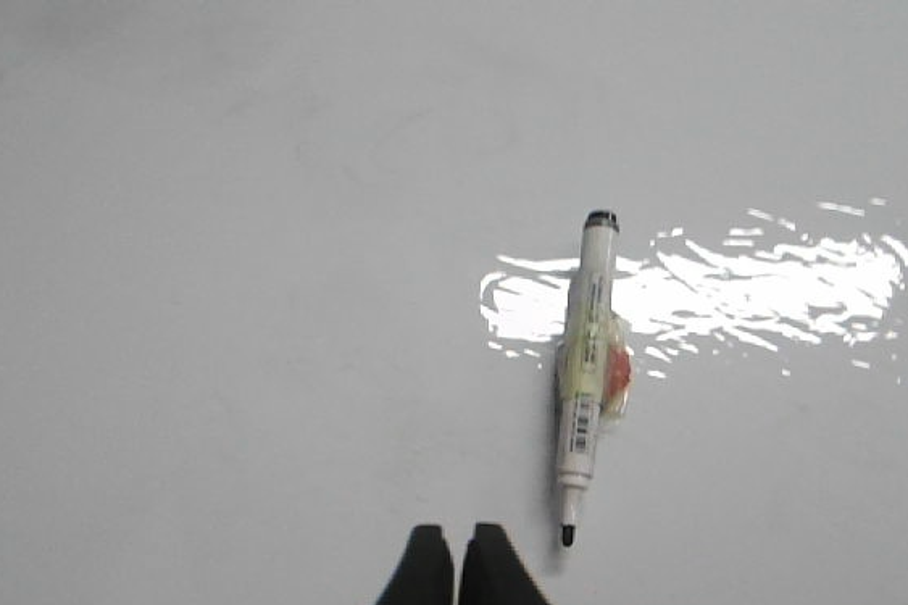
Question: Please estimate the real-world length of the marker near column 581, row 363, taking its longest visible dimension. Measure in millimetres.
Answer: I'd say 137 mm.

